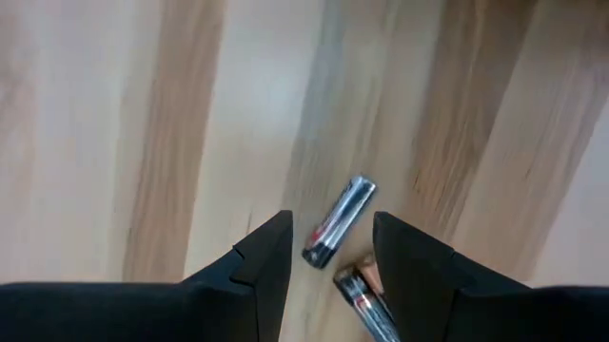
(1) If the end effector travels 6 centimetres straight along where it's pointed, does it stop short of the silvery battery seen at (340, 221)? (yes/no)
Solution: No.
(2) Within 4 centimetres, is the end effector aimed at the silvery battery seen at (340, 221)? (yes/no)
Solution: Yes.
